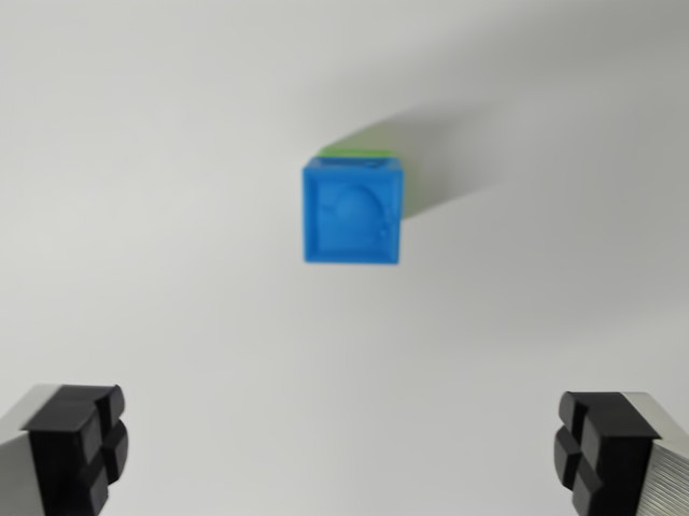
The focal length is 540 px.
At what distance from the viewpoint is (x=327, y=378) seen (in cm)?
43.6

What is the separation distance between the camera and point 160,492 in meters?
0.470

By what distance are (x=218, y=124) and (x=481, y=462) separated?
0.341 meters

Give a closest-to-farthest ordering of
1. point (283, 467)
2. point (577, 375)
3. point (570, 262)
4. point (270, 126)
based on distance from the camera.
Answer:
point (270, 126) < point (570, 262) < point (577, 375) < point (283, 467)

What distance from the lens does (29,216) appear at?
40.1 centimetres

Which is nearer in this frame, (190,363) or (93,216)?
(93,216)

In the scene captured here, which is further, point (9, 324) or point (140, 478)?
point (140, 478)

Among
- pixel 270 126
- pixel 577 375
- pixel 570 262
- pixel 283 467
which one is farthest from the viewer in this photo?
pixel 283 467

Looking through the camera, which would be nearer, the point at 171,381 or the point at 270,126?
the point at 270,126

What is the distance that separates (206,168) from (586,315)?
303 millimetres

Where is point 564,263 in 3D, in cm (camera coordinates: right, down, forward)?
(15.7, 0.3, 40.6)

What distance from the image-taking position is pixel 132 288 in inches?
16.39

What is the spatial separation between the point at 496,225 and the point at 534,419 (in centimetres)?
16.8

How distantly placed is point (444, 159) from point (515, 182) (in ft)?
0.176

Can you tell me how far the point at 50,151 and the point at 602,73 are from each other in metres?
0.384

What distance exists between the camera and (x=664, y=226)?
1.302 feet

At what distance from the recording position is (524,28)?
35.9 cm

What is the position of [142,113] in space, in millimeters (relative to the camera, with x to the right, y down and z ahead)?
(-146, -101, 379)

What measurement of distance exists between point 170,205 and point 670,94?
0.355 meters

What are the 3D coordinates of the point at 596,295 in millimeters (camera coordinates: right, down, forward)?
(183, 27, 413)

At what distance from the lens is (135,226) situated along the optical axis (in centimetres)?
40.2

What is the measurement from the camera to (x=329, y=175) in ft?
0.951

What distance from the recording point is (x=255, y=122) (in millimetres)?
379
